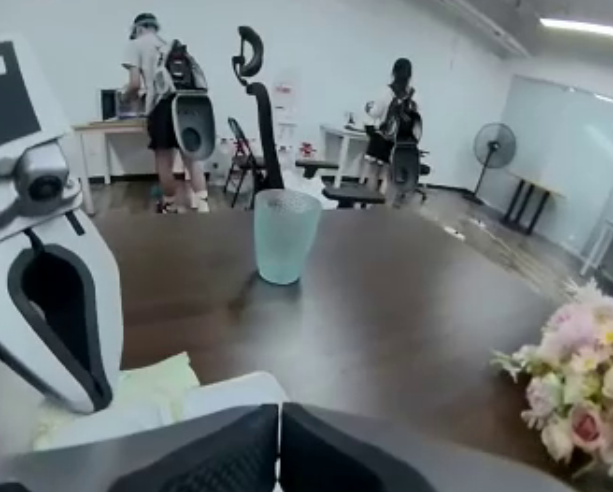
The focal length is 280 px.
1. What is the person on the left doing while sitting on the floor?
The person on the left isn't sitting on the floor but standing up.
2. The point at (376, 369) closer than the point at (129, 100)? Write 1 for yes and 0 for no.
1
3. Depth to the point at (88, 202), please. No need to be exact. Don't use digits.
two hundred seven centimetres
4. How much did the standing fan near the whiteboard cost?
The photo can't tell us what the fan cost.
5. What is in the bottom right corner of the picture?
It is a bunch of flowers.
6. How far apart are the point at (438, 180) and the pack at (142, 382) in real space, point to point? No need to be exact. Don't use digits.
five hundred thirty-four centimetres
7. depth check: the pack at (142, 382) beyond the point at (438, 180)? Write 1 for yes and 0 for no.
0
